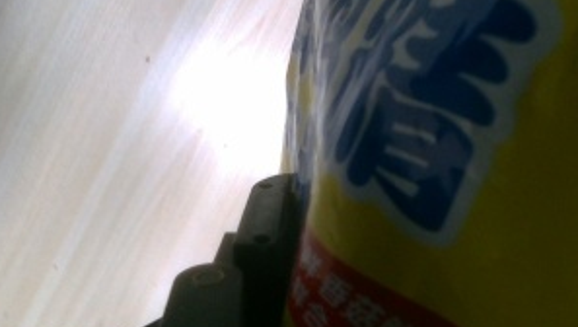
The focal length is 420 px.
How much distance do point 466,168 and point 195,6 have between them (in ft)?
0.721

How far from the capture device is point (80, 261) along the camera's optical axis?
252mm

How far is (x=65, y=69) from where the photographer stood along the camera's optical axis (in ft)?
0.622

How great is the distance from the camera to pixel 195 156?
30.3 cm

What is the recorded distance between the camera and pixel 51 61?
0.600ft

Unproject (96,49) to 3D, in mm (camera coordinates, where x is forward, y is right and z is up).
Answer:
(198, -87, 51)

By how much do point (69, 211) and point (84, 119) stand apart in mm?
52

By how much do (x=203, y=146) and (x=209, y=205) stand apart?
2.50 inches

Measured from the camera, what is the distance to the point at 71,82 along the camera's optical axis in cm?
19.5

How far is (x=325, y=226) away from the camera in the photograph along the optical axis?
0.062 meters

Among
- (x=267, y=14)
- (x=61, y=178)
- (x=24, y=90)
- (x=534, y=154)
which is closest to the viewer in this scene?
(x=534, y=154)

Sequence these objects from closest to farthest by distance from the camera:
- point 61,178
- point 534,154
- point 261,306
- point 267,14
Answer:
1. point 534,154
2. point 261,306
3. point 61,178
4. point 267,14

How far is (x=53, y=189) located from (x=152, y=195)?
0.243 feet

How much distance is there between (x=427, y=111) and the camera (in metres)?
0.053

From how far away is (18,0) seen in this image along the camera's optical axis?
0.532 feet

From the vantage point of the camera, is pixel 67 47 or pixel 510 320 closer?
pixel 510 320

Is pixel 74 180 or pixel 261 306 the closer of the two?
pixel 261 306

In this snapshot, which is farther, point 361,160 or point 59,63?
point 59,63

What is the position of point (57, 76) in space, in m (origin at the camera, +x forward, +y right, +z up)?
(0.188, -0.100, 0.037)

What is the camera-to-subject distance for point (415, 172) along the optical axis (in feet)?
0.175

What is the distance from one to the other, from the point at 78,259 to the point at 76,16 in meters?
0.139

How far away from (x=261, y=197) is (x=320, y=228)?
1.68 inches

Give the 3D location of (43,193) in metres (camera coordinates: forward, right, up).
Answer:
(0.208, -0.118, -0.015)
